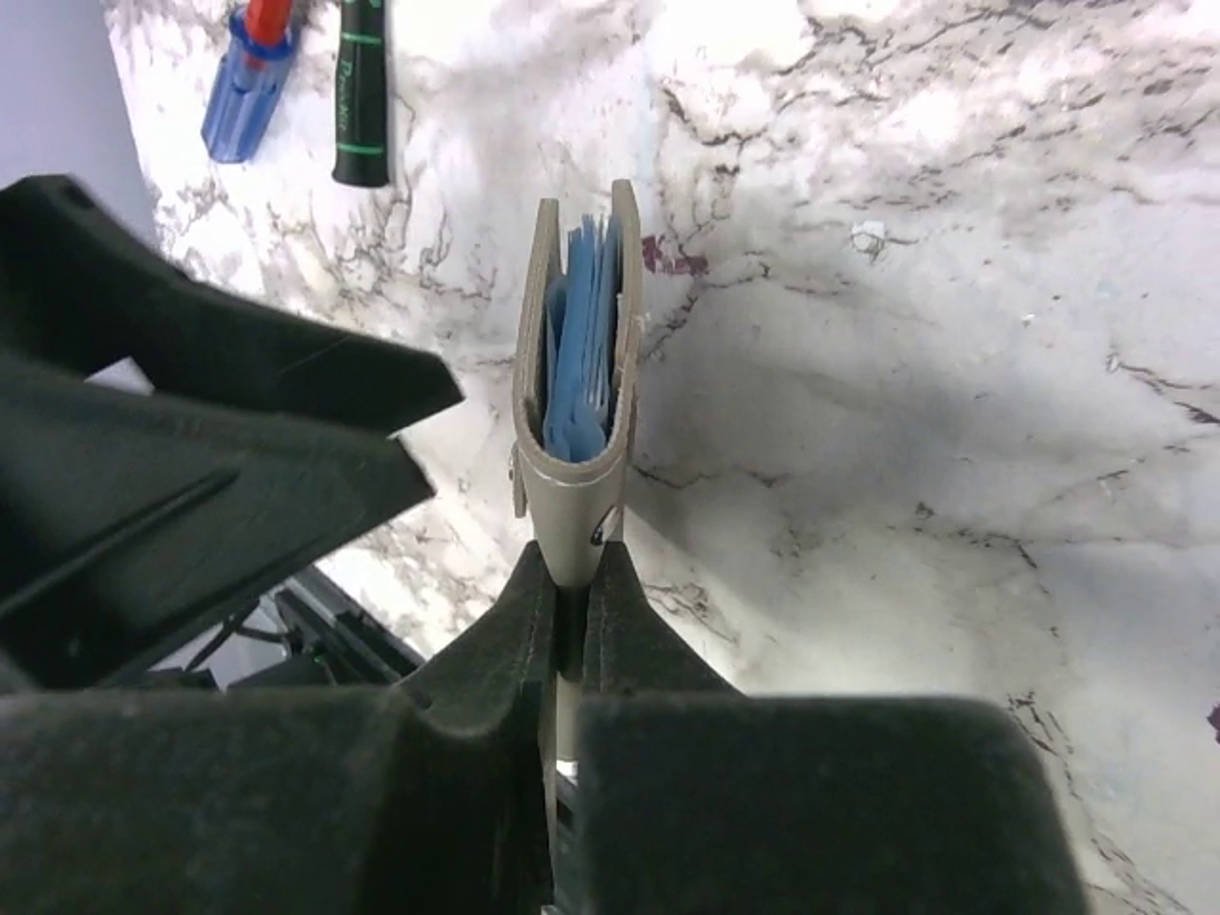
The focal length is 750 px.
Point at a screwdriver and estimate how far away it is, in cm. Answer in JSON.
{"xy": [363, 162], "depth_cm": 26.5}
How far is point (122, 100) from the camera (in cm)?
54.9
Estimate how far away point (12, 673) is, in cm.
13.2
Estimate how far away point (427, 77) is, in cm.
24.2
